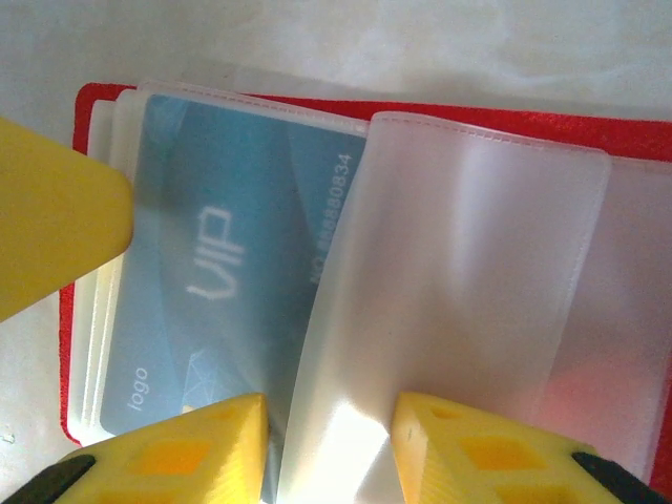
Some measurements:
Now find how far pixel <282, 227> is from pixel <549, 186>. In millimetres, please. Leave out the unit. 52
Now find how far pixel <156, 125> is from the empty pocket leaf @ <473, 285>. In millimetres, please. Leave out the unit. 76
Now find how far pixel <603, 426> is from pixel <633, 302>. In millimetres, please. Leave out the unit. 24
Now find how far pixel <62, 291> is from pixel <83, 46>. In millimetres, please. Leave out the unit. 70
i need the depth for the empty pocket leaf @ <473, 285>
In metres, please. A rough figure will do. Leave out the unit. 0.08
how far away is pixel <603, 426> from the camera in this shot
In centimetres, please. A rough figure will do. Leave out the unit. 8
